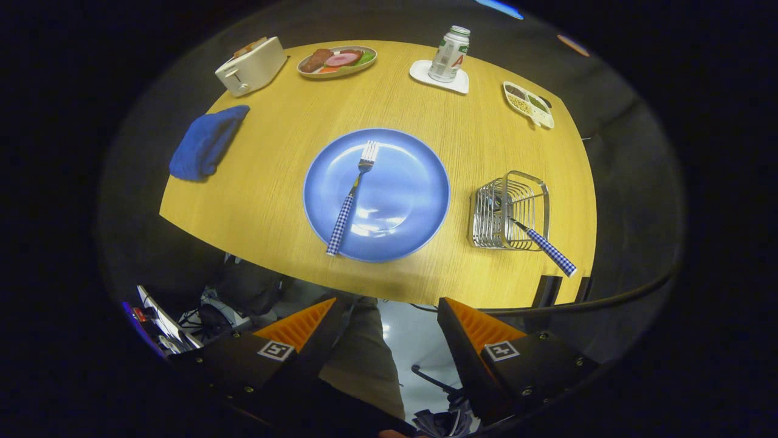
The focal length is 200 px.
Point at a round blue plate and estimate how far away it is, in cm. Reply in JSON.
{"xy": [400, 201], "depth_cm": 29.4}
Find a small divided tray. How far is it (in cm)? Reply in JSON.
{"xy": [528, 104], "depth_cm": 31.4}
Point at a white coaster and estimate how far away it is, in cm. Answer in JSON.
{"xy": [459, 84], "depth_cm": 32.2}
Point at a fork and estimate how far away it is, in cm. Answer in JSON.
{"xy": [351, 198], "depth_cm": 26.9}
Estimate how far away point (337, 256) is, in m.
0.285
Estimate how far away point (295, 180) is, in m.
0.290
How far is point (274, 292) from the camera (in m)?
0.595
